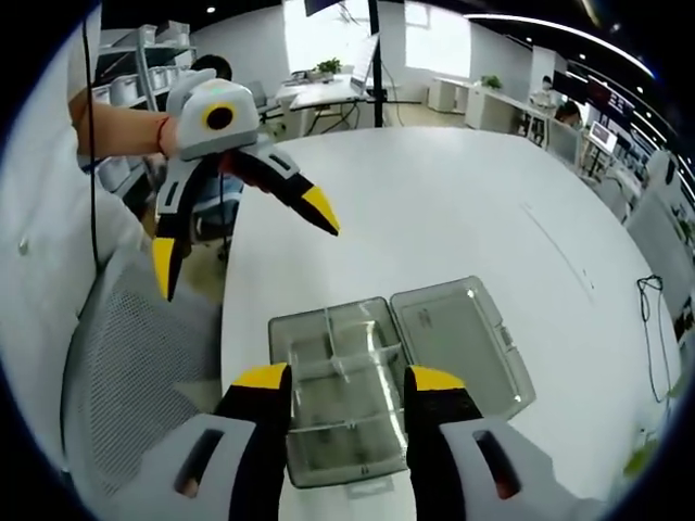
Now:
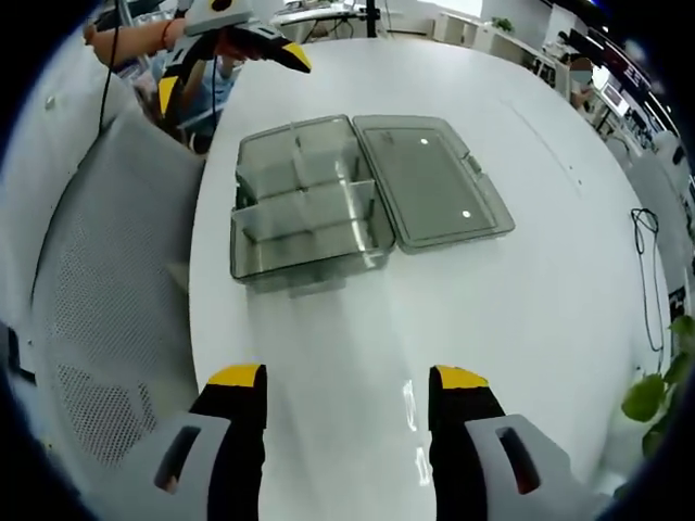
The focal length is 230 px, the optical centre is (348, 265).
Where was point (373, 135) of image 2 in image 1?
[409, 313]
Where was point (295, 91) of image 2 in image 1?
hidden
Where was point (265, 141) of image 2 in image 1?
[295, 324]
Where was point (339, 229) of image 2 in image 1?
[378, 421]
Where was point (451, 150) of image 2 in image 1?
[485, 320]
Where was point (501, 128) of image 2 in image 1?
[522, 251]
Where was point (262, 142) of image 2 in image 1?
[293, 323]
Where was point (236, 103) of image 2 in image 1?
[247, 223]
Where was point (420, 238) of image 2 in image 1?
hidden
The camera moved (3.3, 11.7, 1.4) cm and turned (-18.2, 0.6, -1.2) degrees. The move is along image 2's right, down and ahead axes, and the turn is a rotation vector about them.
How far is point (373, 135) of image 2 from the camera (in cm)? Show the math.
In image 1: (409, 313)
Lens distortion: too large to triangulate
Depth ~ 21.2 cm
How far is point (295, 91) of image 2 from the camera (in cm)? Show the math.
In image 1: hidden, so can't triangulate
Depth ~ 31.5 cm
